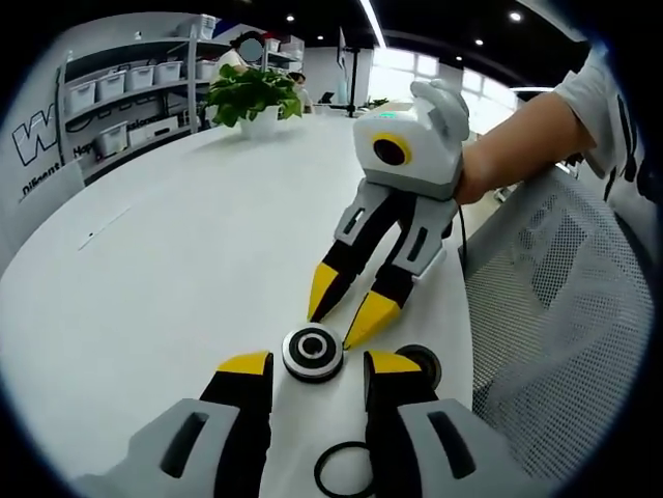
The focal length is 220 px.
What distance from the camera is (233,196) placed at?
1.104 ft

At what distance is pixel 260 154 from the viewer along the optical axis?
0.538 m

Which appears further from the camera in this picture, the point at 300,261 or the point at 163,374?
the point at 300,261

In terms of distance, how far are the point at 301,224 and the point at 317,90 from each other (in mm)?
5209

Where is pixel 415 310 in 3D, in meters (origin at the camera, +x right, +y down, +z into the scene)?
(0.083, 0.055, 0.193)

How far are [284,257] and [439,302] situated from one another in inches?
6.75

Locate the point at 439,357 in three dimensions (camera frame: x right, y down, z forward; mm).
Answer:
(95, 89, 155)

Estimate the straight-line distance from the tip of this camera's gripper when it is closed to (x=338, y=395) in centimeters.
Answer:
4.4

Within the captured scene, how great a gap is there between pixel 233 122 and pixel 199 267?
0.661 meters

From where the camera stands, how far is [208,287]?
0.191 metres

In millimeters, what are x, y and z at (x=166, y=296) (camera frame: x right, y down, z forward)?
(-164, 44, 175)

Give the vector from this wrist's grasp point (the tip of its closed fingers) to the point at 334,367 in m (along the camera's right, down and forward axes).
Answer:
(0.000, 0.018, 0.016)

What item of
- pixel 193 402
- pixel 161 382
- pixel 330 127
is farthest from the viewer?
pixel 330 127

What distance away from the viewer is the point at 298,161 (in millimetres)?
495

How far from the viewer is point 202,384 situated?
121mm

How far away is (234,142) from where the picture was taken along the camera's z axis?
669mm

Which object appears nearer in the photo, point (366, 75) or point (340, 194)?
point (340, 194)

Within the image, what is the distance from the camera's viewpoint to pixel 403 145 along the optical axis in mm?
120

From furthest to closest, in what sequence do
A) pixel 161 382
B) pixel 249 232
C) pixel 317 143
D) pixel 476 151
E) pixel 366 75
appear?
pixel 366 75
pixel 317 143
pixel 249 232
pixel 476 151
pixel 161 382

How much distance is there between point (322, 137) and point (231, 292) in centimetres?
74.0

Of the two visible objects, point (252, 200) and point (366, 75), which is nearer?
point (252, 200)

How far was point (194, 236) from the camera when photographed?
0.821ft

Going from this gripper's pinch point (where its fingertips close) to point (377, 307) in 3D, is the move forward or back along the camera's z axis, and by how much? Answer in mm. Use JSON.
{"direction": "forward", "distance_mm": 27}

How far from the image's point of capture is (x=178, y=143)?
75.9cm

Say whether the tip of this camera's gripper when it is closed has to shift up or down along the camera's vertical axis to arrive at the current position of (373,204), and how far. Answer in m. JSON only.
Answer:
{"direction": "up", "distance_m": 0.098}

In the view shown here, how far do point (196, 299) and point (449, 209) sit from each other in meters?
0.231

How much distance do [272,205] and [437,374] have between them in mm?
298
